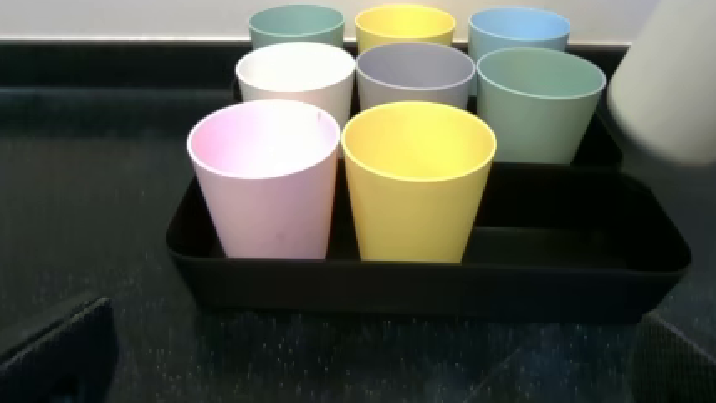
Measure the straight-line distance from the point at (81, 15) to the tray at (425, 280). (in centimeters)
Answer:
~41.7 centimeters
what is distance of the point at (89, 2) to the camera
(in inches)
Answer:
18.8 inches or so.
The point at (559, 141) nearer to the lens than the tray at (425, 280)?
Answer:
No.
